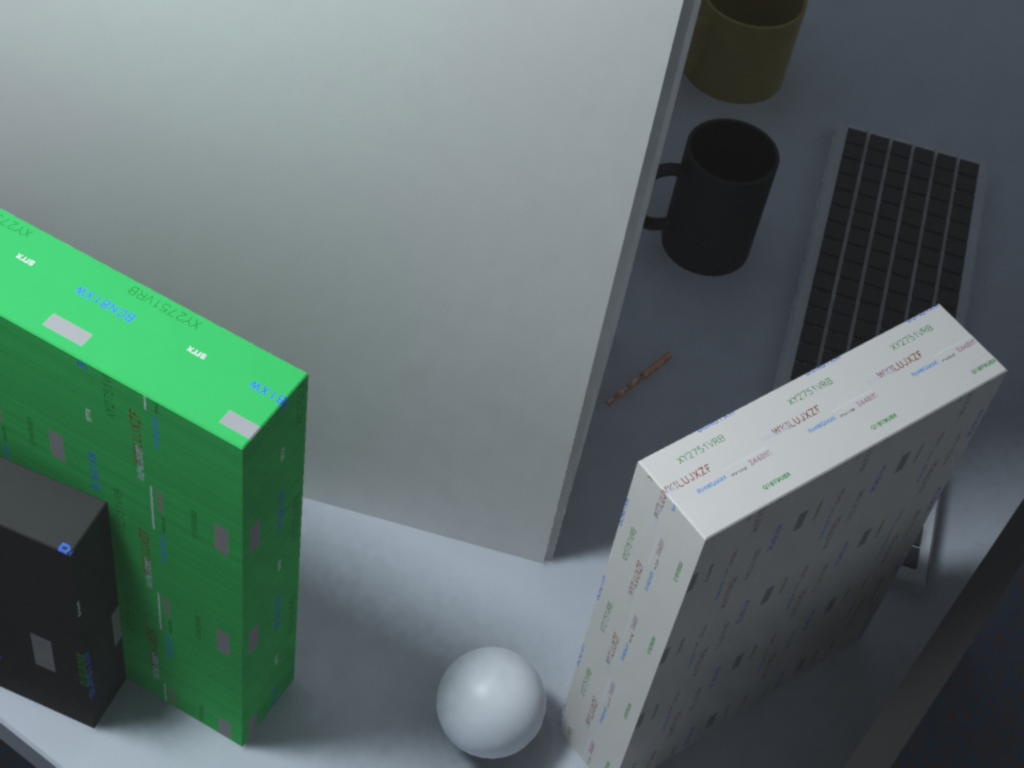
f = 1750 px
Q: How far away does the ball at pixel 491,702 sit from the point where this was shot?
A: 103.0 centimetres
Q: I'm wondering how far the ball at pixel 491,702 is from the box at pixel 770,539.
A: 21.9 centimetres
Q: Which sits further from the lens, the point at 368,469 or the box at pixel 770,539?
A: The point at 368,469
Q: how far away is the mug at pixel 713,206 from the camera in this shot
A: 129.4 centimetres
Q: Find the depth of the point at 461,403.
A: 106.1 centimetres
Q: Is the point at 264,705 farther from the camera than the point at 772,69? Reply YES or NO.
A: NO
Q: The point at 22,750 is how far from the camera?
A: 106.3 centimetres
